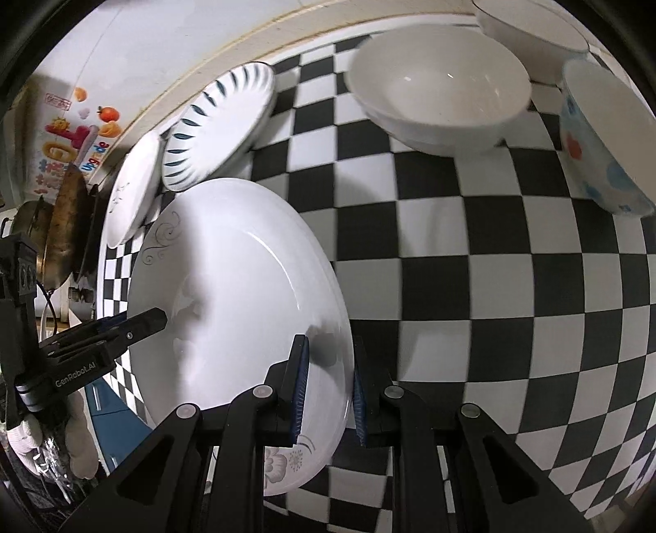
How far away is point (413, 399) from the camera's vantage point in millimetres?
69

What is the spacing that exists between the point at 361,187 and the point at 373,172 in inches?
0.57

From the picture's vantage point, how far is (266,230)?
136mm

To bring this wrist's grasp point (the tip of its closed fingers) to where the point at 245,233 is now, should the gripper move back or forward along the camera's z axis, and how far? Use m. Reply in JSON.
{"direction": "forward", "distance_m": 0.020}

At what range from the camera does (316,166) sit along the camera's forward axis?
0.620 feet

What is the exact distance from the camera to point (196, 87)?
298 millimetres

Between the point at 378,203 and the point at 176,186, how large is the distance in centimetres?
23.4

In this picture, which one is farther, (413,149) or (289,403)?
(413,149)

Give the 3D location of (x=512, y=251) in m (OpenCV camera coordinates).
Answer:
(0.115, -0.017, 0.126)

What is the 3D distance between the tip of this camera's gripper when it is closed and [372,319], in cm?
4.3

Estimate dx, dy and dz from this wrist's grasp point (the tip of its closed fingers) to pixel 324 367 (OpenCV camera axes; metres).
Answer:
(-0.003, 0.003, -0.022)

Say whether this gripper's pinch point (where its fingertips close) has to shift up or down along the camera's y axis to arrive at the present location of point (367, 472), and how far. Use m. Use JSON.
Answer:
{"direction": "down", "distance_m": 0.109}

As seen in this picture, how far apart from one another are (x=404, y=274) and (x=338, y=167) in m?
0.096

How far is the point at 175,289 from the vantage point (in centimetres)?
17.9

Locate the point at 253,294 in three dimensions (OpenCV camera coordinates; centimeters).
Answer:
(-4.5, 1.0, 14.9)

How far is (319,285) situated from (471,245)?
0.328 feet

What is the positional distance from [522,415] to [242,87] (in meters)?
0.427

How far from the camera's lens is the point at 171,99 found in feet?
1.030

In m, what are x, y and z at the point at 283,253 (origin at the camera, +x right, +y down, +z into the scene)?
(-0.023, -0.013, 0.131)

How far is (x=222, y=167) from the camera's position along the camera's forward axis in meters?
0.213

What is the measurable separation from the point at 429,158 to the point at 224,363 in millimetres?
201

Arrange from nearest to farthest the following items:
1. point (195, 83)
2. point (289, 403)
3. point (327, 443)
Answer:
point (289, 403)
point (327, 443)
point (195, 83)

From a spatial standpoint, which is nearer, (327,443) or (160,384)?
(327,443)

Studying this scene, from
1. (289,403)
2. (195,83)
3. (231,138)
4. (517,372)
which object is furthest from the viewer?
(195,83)

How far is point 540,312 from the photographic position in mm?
114

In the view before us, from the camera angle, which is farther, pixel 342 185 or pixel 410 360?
pixel 342 185

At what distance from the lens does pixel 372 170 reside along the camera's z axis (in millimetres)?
169
